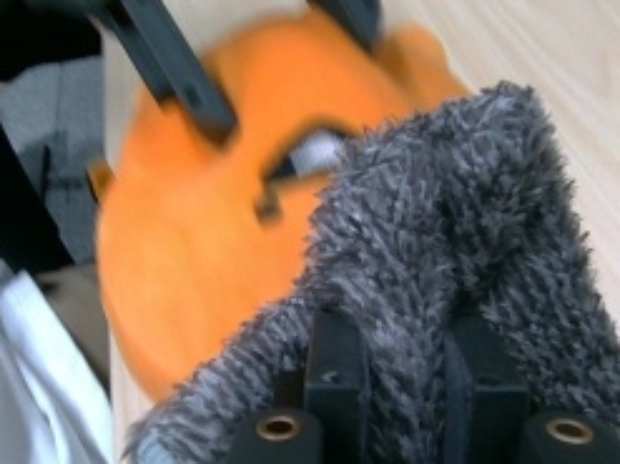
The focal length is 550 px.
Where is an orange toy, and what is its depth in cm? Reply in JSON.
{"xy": [199, 254], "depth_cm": 11.5}
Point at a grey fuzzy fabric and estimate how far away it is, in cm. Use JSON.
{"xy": [448, 221], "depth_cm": 8.9}
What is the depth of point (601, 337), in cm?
9.4
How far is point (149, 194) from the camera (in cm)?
12.7
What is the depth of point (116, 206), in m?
0.14
